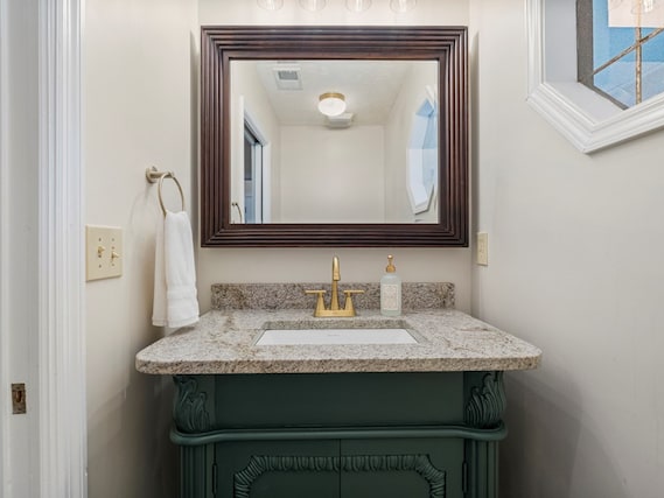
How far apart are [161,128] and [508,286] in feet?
3.84

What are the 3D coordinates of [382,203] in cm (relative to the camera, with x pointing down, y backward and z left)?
(-17, -140, -19)

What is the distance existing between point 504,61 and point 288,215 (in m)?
0.87

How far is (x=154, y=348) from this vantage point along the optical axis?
87 cm

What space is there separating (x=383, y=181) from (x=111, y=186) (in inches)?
35.2

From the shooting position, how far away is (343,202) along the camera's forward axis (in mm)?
1400

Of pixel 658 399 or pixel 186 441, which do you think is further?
pixel 186 441

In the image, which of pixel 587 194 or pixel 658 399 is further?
pixel 587 194

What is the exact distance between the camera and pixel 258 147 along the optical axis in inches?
55.1

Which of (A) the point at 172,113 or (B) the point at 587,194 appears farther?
(A) the point at 172,113

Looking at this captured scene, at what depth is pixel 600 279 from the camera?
0.78m

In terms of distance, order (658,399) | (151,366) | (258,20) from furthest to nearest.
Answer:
(258,20) → (151,366) → (658,399)

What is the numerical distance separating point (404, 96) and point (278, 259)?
2.55ft

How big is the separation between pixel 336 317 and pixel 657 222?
0.86m

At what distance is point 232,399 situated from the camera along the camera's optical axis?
2.80 ft

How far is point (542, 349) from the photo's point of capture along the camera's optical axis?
38.6 inches

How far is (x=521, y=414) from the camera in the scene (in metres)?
1.11

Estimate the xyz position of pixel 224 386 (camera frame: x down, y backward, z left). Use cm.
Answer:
(31, -85, 24)

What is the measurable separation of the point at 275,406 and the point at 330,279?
24.2 inches

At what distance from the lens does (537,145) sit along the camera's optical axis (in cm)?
100

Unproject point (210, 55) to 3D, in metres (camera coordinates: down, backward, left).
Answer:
(-0.70, -1.36, 0.44)

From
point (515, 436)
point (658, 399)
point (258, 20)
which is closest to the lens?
point (658, 399)

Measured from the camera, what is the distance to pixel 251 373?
82cm
